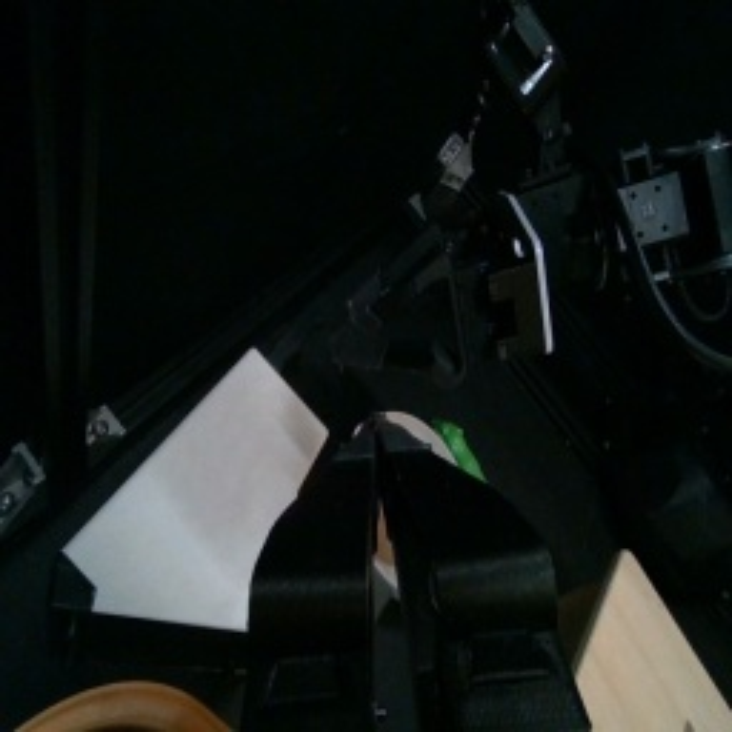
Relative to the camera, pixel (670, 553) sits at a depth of 0.52 m.
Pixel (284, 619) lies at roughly 0.07 m from the camera.
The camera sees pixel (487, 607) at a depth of 0.07 m.
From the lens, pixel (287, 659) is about 0.07 m away.
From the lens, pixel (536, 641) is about 0.07 m away.
